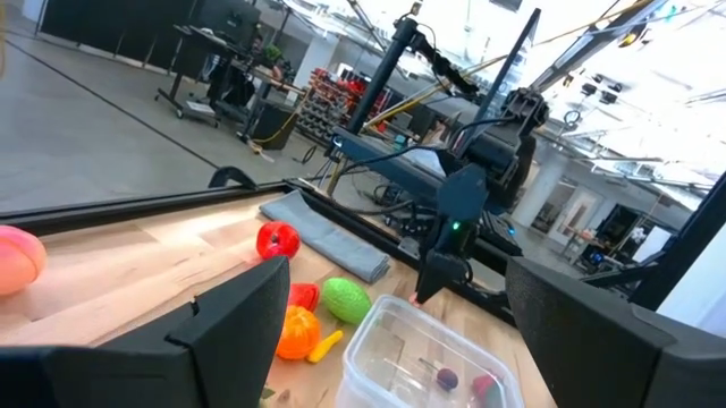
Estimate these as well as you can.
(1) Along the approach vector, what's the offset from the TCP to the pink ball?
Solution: About 0.131 metres.
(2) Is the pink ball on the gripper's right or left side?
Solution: Left.
